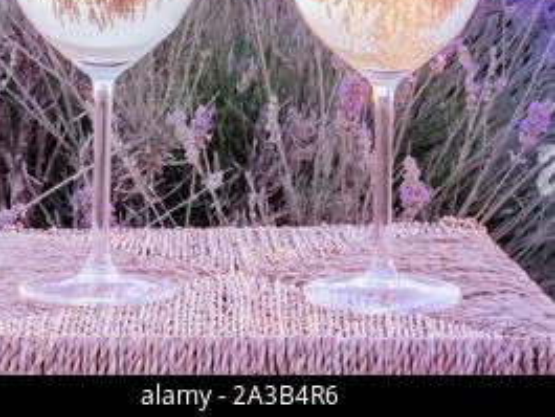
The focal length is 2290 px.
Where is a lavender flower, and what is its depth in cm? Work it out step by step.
Location: (411, 189)
Endpoints: (409, 158), (413, 216)
Size in pixels = √((413 − 409)² + (216 − 158)²) = 58 px
Real size ≈ 3.1 cm
Distance from the camera = focal length × real size / size in pixels = 2290 × 3.1 / 58 = 122.4 cm
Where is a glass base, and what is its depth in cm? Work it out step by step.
Location: (382, 294)
Endpoints: (304, 292), (459, 296)
Size in pixels = √((459 − 304)² + (296 − 292)²) = 155 px
Real size ≈ 6.6 cm
Distance from the camera = focal length × real size / size in pixels = 2290 × 6.6 / 155 = 97.5 cm
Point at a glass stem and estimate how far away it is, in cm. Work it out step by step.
Location: (384, 179)
Endpoints: (382, 275), (384, 84)
Size in pixels = √((384 − 382)² + (275 − 84)²) = 191 px
Real size ≈ 8.4 cm
Distance from the camera = focal length × real size / size in pixels = 2290 × 8.4 / 191 = 100.7 cm
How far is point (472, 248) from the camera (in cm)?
107.6
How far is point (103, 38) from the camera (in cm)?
98.8
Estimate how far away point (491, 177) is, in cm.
163.9
